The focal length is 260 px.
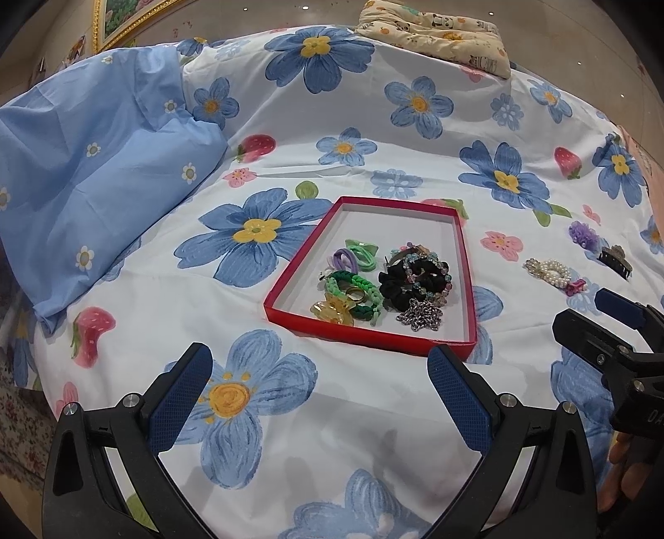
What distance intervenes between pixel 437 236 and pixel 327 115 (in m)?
0.419

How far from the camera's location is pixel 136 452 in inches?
1.49

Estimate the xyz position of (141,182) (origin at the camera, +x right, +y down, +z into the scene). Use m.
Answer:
(-0.401, -0.188, 0.412)

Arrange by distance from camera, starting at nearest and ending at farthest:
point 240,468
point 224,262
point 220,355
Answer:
point 240,468, point 220,355, point 224,262

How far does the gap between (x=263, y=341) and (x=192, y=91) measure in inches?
31.06

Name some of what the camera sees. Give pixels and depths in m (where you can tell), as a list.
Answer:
- panda-print cushion (440, 34)
- black scrunchie (395, 287): 0.276 m
- shallow red tray (394, 231): 0.405 m
- yellow clip (329, 312): 0.254 m
- pearl bracelet (550, 271)
- light blue pillow (95, 174)

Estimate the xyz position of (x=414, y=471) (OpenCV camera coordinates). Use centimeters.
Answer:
(5.4, 12.7, 11.9)

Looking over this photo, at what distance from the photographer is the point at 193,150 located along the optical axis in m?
0.521

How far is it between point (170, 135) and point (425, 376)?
0.731m

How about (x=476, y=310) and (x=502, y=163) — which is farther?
(x=502, y=163)

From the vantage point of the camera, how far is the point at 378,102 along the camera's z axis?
1.733ft

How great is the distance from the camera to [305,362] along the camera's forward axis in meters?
0.177

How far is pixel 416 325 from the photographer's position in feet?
0.827

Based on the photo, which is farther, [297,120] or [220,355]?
[297,120]

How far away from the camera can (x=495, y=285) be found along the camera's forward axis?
29.0 cm

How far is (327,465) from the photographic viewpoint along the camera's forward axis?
124mm

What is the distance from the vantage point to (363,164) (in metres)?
0.562

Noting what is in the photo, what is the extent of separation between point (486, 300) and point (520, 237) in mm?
200
